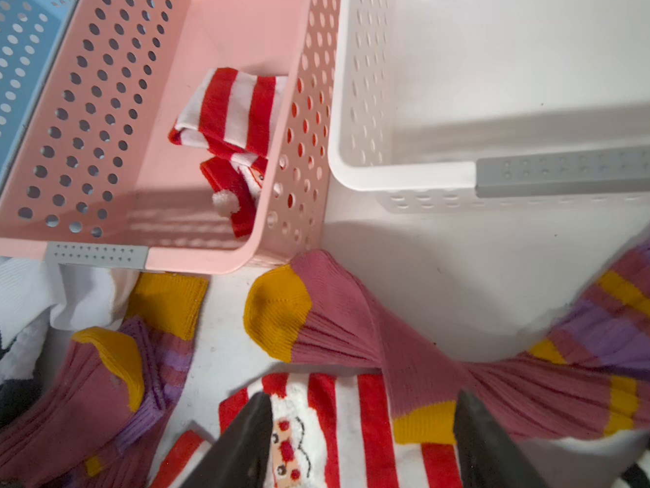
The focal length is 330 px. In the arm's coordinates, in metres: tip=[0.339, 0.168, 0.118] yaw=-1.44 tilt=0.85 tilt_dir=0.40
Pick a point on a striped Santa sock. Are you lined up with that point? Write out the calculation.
Striped Santa sock: at (347, 438)
Spot straight below the gripper: (399, 387)
Offset right in the image ≈ -0.036 m
Offset up in the image ≈ -0.028 m
Image right, in the arm's axes = (cos(yaw), sin(yaw)) = (cos(-1.44), sin(-1.44)) = (0.130, -0.991)
Image up, in the arm's axes = (-sin(yaw), cos(yaw)) = (0.991, 0.130)
Move = offset right × image right + offset up × image up = -0.036 × (0.130, -0.991) + (-0.028) × (0.991, 0.130) = (-0.032, 0.032) m
New position = tip + move = (0.339, 0.168) + (-0.032, 0.032) = (0.307, 0.200) m
Distance to move = √((-0.032)² + 0.032²) = 0.045 m
Lined up (within 0.02 m)? 0.045 ≥ 0.02, so no
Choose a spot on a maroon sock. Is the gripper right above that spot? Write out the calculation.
Maroon sock: at (347, 337)
Spot straight below the gripper: (399, 387)
Offset right in the image ≈ -0.039 m
Offset up in the image ≈ 0.021 m
Image right, in the arm's axes = (cos(yaw), sin(yaw)) = (cos(-1.44), sin(-1.44)) = (0.130, -0.991)
Image up, in the arm's axes = (-sin(yaw), cos(yaw)) = (0.991, 0.130)
Move = offset right × image right + offset up × image up = -0.039 × (0.130, -0.991) + 0.021 × (0.991, 0.130) = (0.016, 0.041) m
New position = tip + move = (0.339, 0.168) + (0.016, 0.041) = (0.355, 0.209) m
Distance to move = √(0.016² + 0.041²) = 0.044 m
Lined up (within 0.02 m)? 0.044 ≥ 0.02, so no
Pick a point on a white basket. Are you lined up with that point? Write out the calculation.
White basket: at (397, 169)
Spot straight below the gripper: (399, 387)
Offset right in the image ≈ 0.009 m
Offset up in the image ≈ 0.083 m
Image right, in the arm's axes = (cos(yaw), sin(yaw)) = (cos(-1.44), sin(-1.44)) = (0.130, -0.991)
Image up, in the arm's axes = (-sin(yaw), cos(yaw)) = (0.991, 0.130)
Move = offset right × image right + offset up × image up = 0.009 × (0.130, -0.991) + 0.083 × (0.991, 0.130) = (0.083, 0.002) m
New position = tip + move = (0.339, 0.168) + (0.083, 0.002) = (0.422, 0.170) m
Distance to move = √(0.083² + 0.002²) = 0.083 m
Lined up (within 0.02 m)? 0.083 ≥ 0.02, so no
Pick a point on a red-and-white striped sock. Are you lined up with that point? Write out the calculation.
Red-and-white striped sock: at (234, 112)
Spot straight below the gripper: (399, 387)
Offset right in the image ≈ -0.108 m
Offset up in the image ≈ 0.156 m
Image right, in the arm's axes = (cos(yaw), sin(yaw)) = (cos(-1.44), sin(-1.44)) = (0.130, -0.991)
Image up, in the arm's axes = (-sin(yaw), cos(yaw)) = (0.991, 0.130)
Move = offset right × image right + offset up × image up = -0.108 × (0.130, -0.991) + 0.156 × (0.991, 0.130) = (0.141, 0.127) m
New position = tip + move = (0.339, 0.168) + (0.141, 0.127) = (0.480, 0.295) m
Distance to move = √(0.141² + 0.127²) = 0.190 m
Lined up (within 0.02 m)? 0.190 ≥ 0.02, so no
